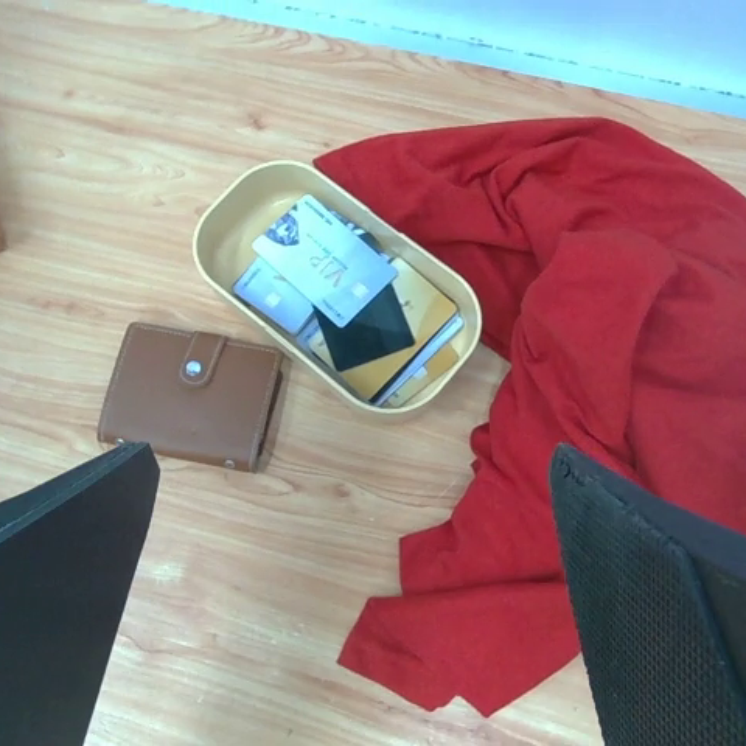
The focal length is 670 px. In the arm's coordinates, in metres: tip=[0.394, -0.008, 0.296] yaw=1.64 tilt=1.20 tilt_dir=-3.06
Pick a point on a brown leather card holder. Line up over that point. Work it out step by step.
Brown leather card holder: at (196, 381)
Spot straight below the gripper: (370, 546)
Offset right in the image ≈ -0.109 m
Offset up in the image ≈ 0.099 m
Image right, in the arm's axes = (cos(yaw), sin(yaw)) = (cos(1.64), sin(1.64)) = (-0.069, 0.998)
Image up, in the arm's axes = (-sin(yaw), cos(yaw)) = (-0.998, -0.069)
Move = offset right * image right + offset up * image up = -0.109 * (-0.069, 0.998) + 0.099 * (-0.998, -0.069) = (-0.091, -0.116) m
Goal = tip + move = (0.394, -0.008) + (-0.091, -0.116) = (0.303, -0.124) m
Length of the move = sqrt((-0.091)^2 + (-0.116)^2) = 0.147 m
Lined up already (within 0.02 m)? 0.147 >= 0.02, so no
